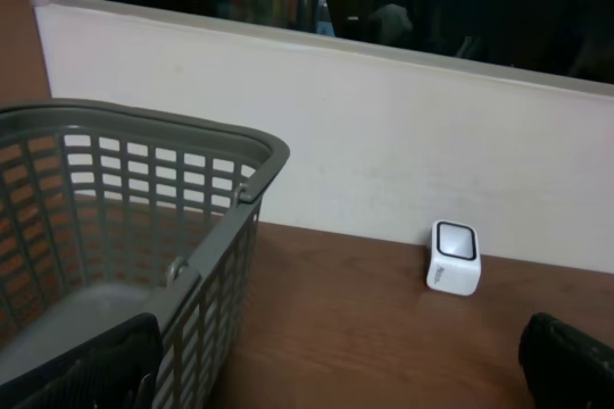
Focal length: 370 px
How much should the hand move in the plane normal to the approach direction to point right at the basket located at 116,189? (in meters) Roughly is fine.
Aligning the claw with the basket located at 116,189 in the gripper's frame takes 0.27 m to the left and 0.11 m down.

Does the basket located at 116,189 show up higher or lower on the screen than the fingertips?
The basket located at 116,189 is higher in the photo.

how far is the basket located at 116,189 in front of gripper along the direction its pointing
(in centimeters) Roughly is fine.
34 cm or so.

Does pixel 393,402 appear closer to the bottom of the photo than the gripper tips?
Yes.

